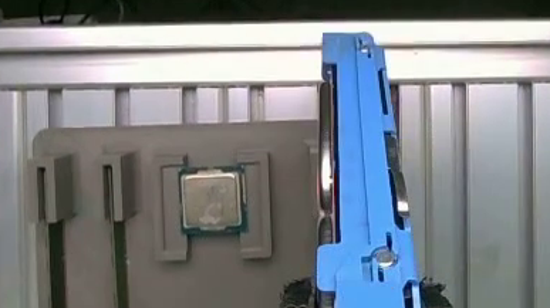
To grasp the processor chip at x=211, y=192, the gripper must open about 0.033 metres.
